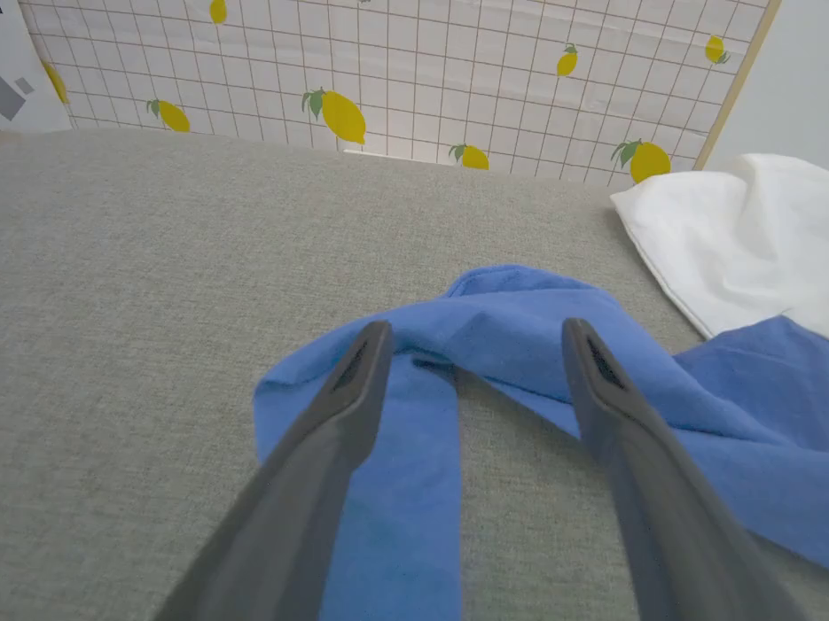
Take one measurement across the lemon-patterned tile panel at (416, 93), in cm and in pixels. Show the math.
Actual span ≈ 122.7 cm
Endpoints: (68, 93), (735, 93)
Span in pixels = 735 − 68 = 667 px
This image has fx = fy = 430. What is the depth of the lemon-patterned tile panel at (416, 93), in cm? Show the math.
Distance from the camera = focal length × actual span ÷ span in pixels = 430 × 122.7 ÷ 667 = 79.1 cm
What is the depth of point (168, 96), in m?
0.800
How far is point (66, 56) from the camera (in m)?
0.758
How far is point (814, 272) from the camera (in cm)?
23.9
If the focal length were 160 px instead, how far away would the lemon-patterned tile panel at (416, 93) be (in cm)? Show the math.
Distance from the camera = focal length × actual span ÷ span in pixels = 160 × 122.7 ÷ 667 = 29.4 cm
